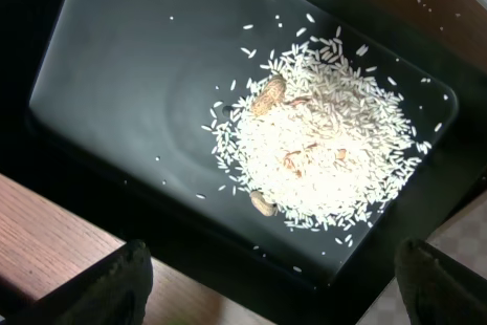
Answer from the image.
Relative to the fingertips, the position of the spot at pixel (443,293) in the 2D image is lower.
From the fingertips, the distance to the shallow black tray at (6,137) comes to 0.22 m.
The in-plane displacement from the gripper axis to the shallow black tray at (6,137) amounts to 0.17 m to the left and 0.03 m down.
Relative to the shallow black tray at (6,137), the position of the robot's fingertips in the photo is lower.
